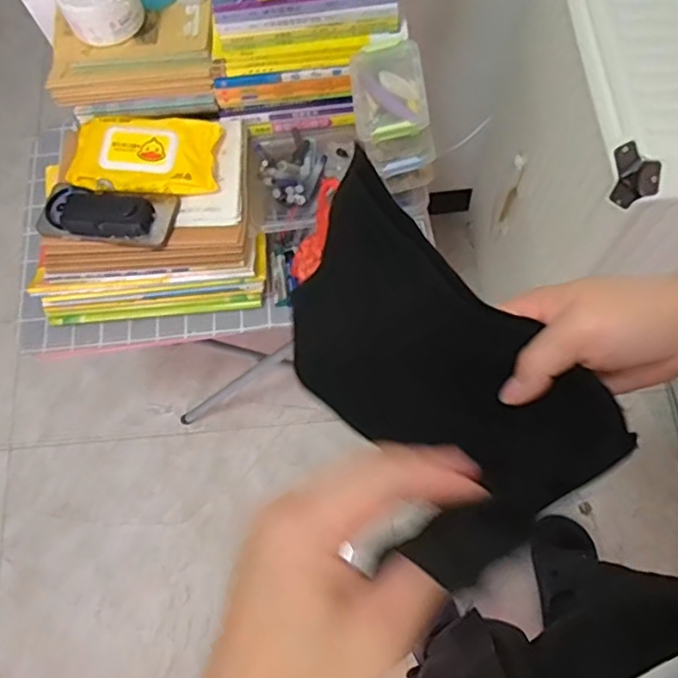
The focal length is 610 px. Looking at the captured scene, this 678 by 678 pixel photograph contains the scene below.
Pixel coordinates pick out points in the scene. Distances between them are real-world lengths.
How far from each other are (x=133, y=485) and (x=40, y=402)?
28.9 cm

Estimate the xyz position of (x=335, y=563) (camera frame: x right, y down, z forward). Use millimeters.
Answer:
(-1, 73, 199)

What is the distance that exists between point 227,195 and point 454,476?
64.1cm

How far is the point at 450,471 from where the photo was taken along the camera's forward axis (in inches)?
8.85

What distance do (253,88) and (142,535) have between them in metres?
0.88

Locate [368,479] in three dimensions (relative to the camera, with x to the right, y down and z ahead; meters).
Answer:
(0.010, 0.048, 0.211)

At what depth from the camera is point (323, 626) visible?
0.630ft

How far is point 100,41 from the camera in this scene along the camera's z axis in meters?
0.78

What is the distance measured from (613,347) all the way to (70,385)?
4.135ft

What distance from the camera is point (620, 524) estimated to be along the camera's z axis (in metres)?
1.19

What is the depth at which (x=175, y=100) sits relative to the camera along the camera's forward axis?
2.654 ft

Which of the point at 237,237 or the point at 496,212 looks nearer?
the point at 237,237

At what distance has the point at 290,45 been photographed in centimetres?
73.6

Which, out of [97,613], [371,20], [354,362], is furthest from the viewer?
[97,613]

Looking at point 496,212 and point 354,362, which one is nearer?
point 354,362

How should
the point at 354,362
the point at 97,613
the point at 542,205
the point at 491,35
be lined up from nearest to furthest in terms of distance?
the point at 354,362
the point at 542,205
the point at 491,35
the point at 97,613

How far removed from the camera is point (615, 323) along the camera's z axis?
0.28 metres

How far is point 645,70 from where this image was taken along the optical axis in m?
0.60

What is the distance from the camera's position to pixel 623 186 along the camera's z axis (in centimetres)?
58.6

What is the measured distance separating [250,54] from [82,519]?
3.097 ft

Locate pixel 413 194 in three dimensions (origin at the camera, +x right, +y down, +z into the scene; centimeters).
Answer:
(9.8, -19.1, 80.9)

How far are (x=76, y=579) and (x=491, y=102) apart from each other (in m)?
1.16
